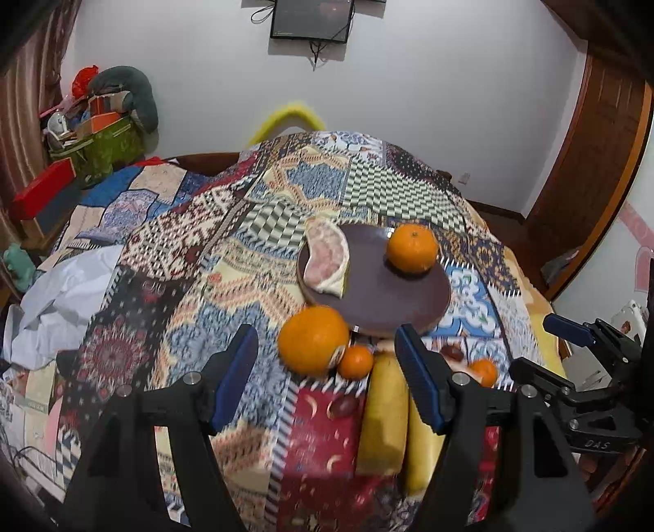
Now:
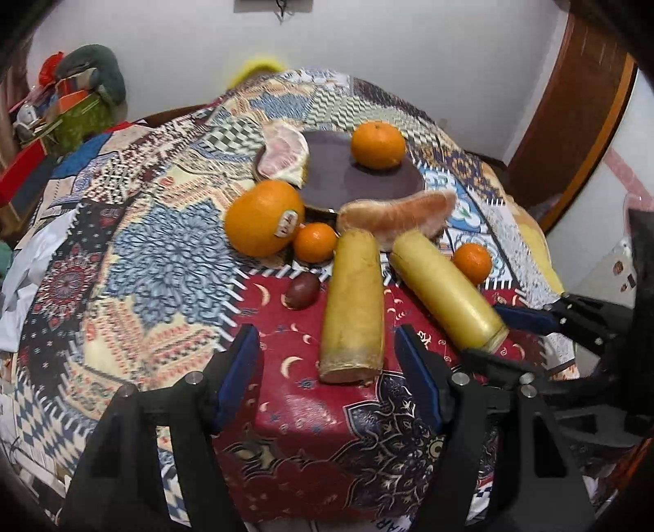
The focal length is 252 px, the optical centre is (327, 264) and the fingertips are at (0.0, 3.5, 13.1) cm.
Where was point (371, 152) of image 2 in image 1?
[406, 259]
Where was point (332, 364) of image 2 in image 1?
[365, 468]
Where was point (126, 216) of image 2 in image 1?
[177, 312]
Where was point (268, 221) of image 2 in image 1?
[322, 357]
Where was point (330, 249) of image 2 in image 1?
[368, 371]
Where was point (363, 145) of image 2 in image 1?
[399, 252]
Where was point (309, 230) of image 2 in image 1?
[352, 354]
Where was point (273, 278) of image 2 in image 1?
[319, 393]
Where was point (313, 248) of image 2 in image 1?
[355, 372]
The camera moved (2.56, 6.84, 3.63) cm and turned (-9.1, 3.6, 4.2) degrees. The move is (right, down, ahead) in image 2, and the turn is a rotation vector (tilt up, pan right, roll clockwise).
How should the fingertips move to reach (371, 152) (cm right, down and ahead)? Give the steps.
In image 1: (406, 259)
Lens distortion: too large to triangulate
Depth by eye ≈ 26.3 cm
Right of the camera ≈ 4.9 cm
Down from the camera ≈ -12.7 cm
From the fingertips = (right, down, depth) - fingertips = (4.9, -12.7, 26.3) - (0.0, 3.5, 13.1) = (4.9, -16.2, 13.2) cm
If I closed now, would that point be between the fingertips? no
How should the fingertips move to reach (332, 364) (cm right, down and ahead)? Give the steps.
In image 1: (365, 468)
Lens distortion: too large to triangulate
Depth by eye ≈ 11.5 cm
Right of the camera ≈ 0.2 cm
Down from the camera ≈ 4.8 cm
From the fingertips = (right, down, depth) - fingertips = (0.2, 4.8, 11.5) - (0.0, 3.5, 13.1) = (0.2, 1.3, -1.6) cm
If I closed now, would that point be between the fingertips? yes
